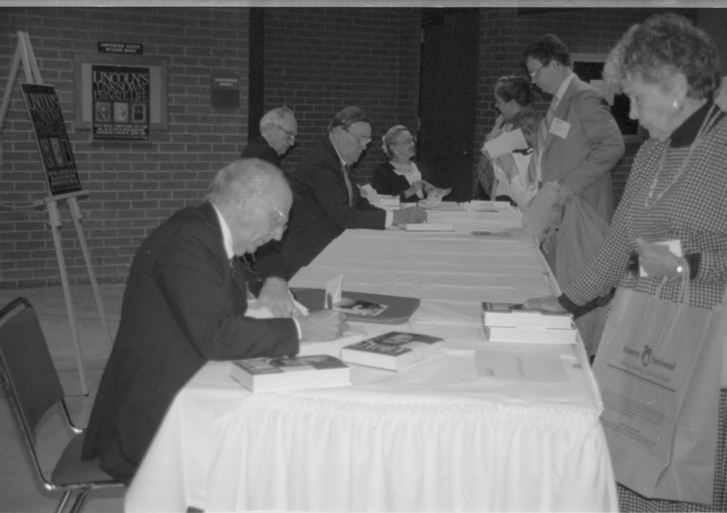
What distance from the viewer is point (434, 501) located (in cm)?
158

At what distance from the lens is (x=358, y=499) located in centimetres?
159

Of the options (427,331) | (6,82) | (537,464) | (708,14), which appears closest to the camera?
(537,464)

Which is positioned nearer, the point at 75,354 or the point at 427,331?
the point at 427,331

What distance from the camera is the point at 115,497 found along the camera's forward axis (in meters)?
2.98

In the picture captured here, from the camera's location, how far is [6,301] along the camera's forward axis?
556cm

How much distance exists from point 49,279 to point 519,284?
4423mm

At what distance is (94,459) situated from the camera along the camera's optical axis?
6.76ft

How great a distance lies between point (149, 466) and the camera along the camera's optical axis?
161 centimetres

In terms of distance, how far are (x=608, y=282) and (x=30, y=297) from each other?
184 inches

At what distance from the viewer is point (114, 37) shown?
6.04 metres

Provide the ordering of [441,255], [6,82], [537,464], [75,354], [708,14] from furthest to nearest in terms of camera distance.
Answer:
[708,14], [6,82], [75,354], [441,255], [537,464]

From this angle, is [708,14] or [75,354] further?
[708,14]

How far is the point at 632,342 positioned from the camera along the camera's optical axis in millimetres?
1847

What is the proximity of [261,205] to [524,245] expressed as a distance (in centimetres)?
191

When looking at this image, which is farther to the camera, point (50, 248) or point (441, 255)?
point (50, 248)

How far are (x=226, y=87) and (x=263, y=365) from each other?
5.13m

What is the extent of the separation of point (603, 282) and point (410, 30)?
22.2ft

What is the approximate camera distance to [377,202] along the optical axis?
17.1 feet

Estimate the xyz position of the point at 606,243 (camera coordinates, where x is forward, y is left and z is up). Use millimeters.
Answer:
(2289, -689, 38)

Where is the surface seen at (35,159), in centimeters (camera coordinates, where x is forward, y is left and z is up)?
(592, 241, 71)

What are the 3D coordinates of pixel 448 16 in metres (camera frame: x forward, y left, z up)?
(7.63, -0.81, 2.27)

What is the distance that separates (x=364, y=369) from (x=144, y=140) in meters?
4.96
